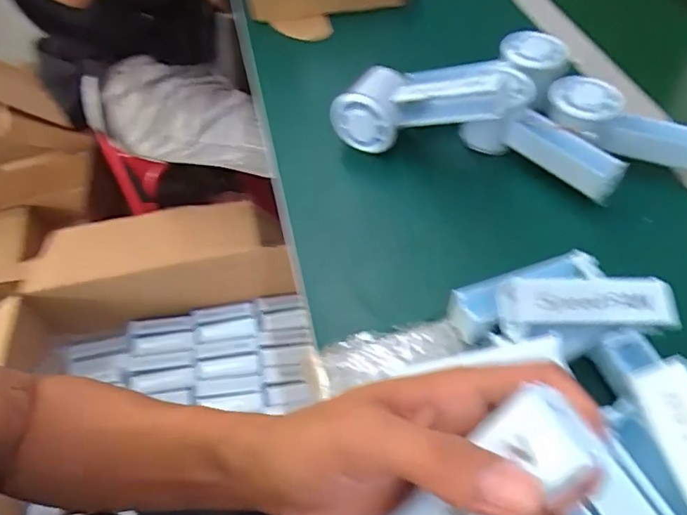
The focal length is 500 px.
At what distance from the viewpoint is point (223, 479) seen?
0.25 meters

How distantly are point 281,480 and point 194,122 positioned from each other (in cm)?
76.5

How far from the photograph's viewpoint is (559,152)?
0.42 meters

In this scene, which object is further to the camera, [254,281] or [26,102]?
[26,102]

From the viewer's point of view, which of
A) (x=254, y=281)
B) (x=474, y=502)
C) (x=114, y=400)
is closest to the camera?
(x=474, y=502)

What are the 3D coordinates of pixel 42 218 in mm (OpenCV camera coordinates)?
(-745, -96, 1304)

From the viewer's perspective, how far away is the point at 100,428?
1.032ft

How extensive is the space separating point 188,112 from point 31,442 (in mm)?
647

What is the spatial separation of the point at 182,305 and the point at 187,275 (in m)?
0.11

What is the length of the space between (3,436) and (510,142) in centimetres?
43.6

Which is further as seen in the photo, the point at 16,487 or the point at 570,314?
the point at 16,487

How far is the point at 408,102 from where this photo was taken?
431 millimetres

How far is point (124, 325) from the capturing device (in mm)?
904

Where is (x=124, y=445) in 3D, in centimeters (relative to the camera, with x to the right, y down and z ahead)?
(-12.7, 11.0, 30.2)

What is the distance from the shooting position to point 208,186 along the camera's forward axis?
56.39 inches

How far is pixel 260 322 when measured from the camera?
868 millimetres

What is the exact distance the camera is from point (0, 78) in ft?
3.99

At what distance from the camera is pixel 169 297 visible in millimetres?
863

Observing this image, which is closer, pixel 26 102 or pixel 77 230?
pixel 77 230

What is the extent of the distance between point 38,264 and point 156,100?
507 millimetres

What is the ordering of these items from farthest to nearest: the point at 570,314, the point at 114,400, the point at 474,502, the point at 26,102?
1. the point at 26,102
2. the point at 114,400
3. the point at 570,314
4. the point at 474,502

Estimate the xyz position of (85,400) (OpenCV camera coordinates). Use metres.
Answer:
(-0.166, 0.093, 0.337)

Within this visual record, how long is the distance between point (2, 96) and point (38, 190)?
0.726 feet
